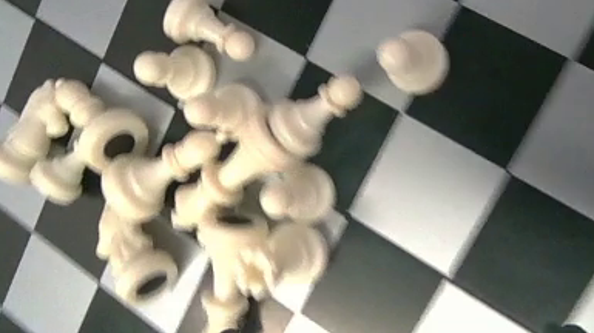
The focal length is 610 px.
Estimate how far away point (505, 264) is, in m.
0.153
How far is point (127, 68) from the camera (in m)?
0.186
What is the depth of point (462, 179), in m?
0.155
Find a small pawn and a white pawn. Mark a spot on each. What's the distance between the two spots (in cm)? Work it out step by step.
Small pawn: pixel (301, 195), depth ~ 15.9 cm
White pawn: pixel (414, 59), depth ~ 15.2 cm
Offset in the image plane ~ 4.5 cm
Depth offset = 15.9 - 15.2 = 0.7 cm
Distance = sqrt(offset in the image plane**2 + depth offset**2) = sqrt(4.5**2 + 0.7**2) = 4.6 cm
